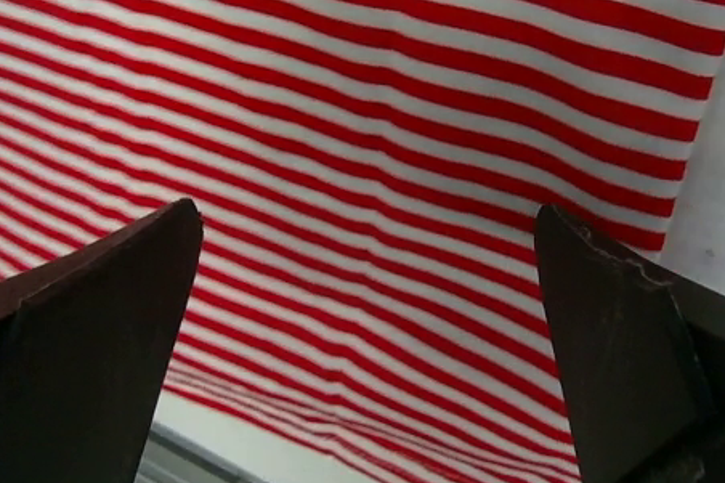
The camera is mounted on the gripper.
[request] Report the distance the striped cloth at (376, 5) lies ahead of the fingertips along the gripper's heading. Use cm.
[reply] 3.5
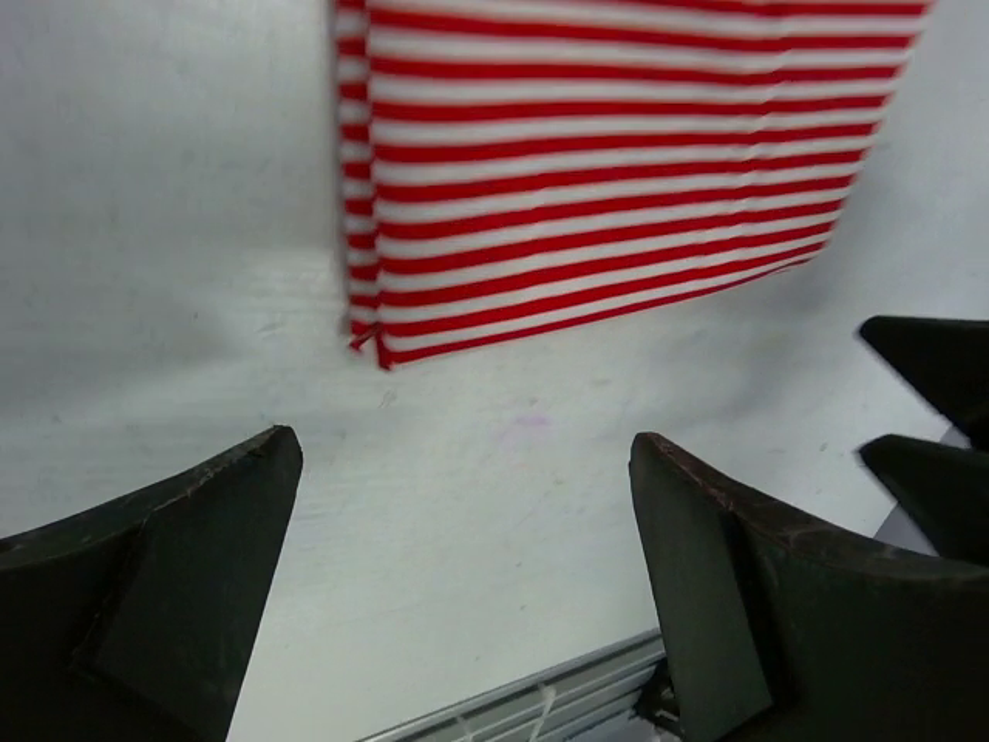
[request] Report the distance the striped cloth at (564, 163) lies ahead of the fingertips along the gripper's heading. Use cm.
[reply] 7.6
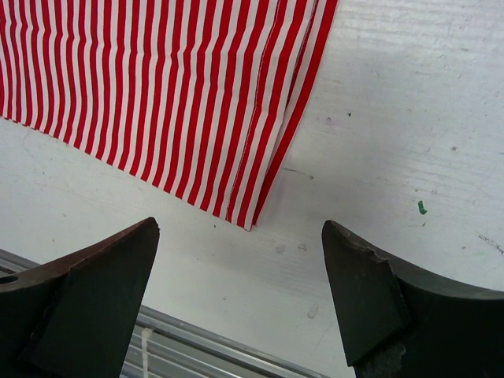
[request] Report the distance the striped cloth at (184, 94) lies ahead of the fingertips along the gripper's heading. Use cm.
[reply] 8.3
